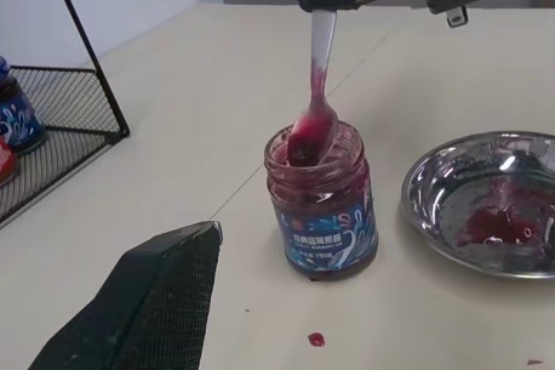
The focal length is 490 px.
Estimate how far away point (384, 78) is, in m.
0.49
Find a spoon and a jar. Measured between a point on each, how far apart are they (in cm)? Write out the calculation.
Spoon: at (310, 140), depth ≈ 24.9 cm
Jar: at (324, 200), depth ≈ 24.8 cm
Difference across the image ≈ 3.2 cm
Depth difference = 24.9 − 24.8 = 0.1 cm
Straight-line distance = √(difference across the image² + depth difference²) = √(3.2² + 0.1²) = 3.2 cm
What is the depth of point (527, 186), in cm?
32.2
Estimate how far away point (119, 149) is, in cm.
44.9
